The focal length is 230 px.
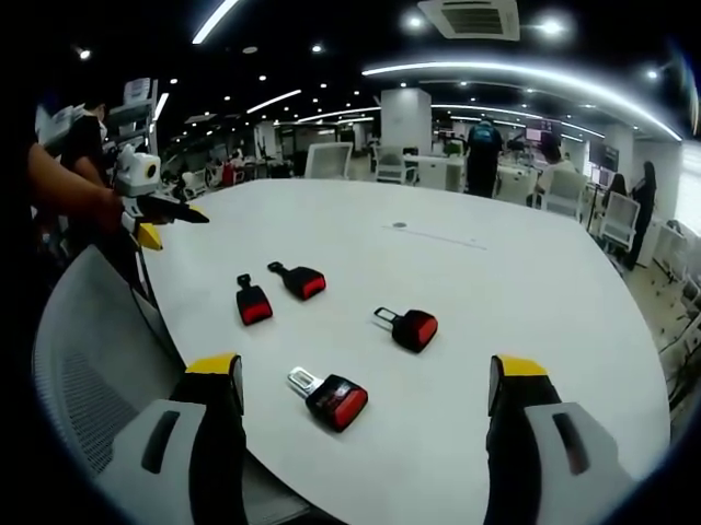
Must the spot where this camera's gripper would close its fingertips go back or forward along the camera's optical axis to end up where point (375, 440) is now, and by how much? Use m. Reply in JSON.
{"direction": "forward", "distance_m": 0.048}

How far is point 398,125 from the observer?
16.648ft

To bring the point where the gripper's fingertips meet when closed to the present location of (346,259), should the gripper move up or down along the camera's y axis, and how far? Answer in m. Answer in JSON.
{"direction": "up", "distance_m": 0.059}

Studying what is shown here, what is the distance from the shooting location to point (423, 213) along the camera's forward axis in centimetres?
75.4

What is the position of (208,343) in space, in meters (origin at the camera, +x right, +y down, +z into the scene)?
(-0.231, 0.132, 0.283)

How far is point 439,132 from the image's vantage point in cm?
538.9

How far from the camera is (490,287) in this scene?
37.7cm

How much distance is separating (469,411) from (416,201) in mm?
819

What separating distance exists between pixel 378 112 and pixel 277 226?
6.085 metres

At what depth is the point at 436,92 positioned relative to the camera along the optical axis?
4731 mm

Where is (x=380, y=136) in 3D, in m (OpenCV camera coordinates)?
(0.572, -3.196, 5.444)

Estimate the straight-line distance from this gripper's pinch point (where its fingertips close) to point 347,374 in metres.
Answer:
0.147

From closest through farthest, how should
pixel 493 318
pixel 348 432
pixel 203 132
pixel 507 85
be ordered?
pixel 348 432
pixel 493 318
pixel 507 85
pixel 203 132

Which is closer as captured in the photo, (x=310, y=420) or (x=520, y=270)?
(x=310, y=420)

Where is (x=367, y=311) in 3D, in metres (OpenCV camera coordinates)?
(0.014, 0.082, 0.351)

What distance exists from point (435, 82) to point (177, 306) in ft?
20.360

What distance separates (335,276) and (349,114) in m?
6.628

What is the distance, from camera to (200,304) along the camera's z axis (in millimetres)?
368

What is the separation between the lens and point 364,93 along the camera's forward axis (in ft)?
17.001

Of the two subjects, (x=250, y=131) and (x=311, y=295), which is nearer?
(x=311, y=295)

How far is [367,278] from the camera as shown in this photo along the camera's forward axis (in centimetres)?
43.1

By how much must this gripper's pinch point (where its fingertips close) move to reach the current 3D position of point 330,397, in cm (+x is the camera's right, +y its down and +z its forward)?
(-3.2, 7.4, 7.0)

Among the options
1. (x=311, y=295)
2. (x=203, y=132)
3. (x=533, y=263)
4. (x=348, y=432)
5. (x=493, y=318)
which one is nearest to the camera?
(x=348, y=432)

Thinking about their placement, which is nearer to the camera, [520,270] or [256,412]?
[256,412]

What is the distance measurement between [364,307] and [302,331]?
10.3 centimetres

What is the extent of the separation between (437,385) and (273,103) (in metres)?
7.533

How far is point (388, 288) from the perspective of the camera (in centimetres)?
40.1
